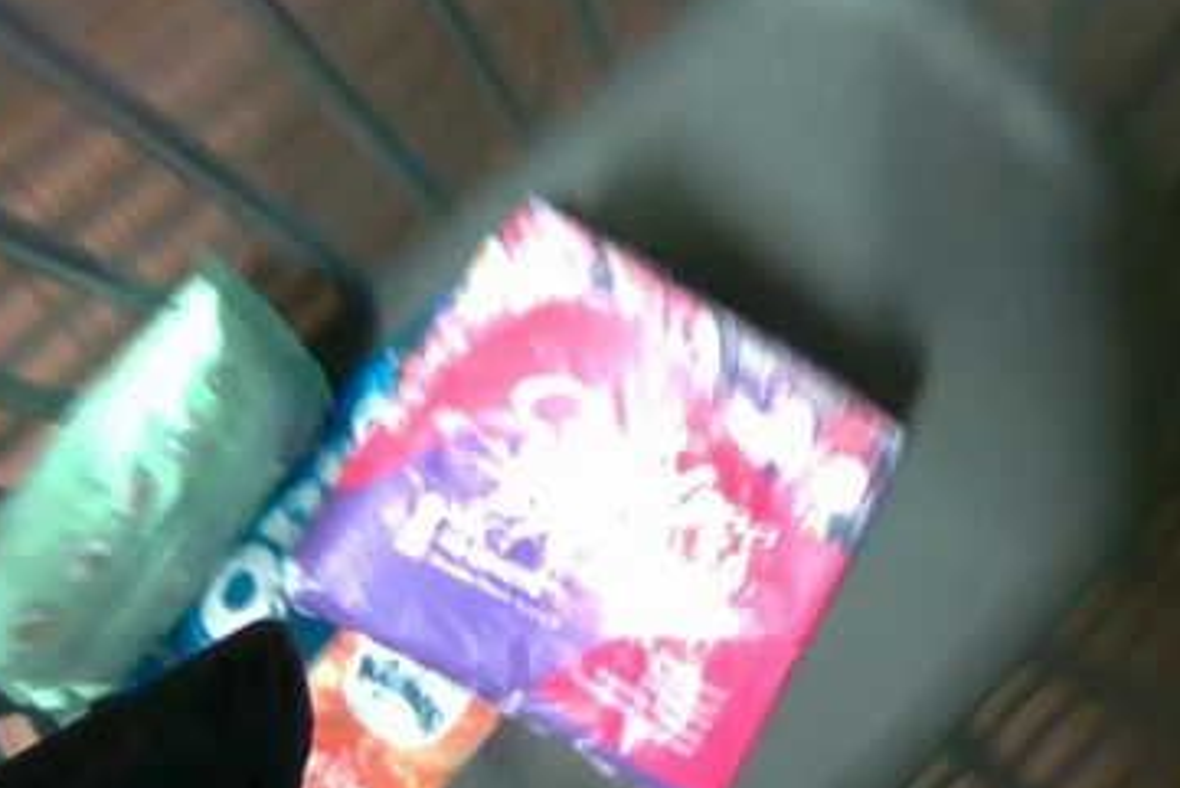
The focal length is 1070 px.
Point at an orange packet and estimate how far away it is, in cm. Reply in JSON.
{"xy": [400, 734], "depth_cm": 30.3}
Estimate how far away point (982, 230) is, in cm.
37.0
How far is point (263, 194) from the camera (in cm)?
27.6
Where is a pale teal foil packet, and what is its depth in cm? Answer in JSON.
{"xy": [102, 541], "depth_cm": 26.7}
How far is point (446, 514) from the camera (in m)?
0.27
